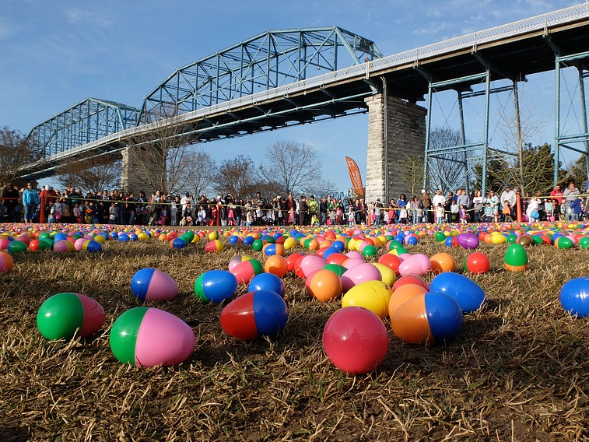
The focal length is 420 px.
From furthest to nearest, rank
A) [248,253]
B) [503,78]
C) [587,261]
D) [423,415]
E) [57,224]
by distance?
[503,78]
[57,224]
[248,253]
[587,261]
[423,415]

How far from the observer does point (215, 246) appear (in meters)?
6.55

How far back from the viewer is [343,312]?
2.03 m

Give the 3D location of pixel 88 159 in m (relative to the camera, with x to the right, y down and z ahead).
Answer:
(-26.77, -8.04, 55.47)

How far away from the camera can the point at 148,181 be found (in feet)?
129

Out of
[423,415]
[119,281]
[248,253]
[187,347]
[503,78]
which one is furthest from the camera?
[503,78]

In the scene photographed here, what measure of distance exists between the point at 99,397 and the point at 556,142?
77.7ft

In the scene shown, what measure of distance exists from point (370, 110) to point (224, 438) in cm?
2761

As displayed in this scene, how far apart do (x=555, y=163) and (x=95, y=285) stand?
844 inches

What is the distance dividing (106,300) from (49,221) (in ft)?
52.6

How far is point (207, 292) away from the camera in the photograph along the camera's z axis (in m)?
3.29

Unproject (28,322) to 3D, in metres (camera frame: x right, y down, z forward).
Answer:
(-1.66, 0.63, 2.67)

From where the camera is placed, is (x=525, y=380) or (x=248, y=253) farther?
(x=248, y=253)

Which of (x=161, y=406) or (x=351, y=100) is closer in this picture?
(x=161, y=406)

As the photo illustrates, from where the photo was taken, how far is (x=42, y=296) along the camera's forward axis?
10.9ft

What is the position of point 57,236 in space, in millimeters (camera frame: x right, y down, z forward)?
(-3863, 246, 6961)

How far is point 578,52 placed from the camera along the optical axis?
21.1 m

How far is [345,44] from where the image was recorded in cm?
4631

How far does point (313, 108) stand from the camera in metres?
31.8

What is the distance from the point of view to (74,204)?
19.1 meters

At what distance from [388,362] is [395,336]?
38 cm

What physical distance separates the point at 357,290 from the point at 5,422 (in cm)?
196

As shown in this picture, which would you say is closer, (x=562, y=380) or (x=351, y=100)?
(x=562, y=380)
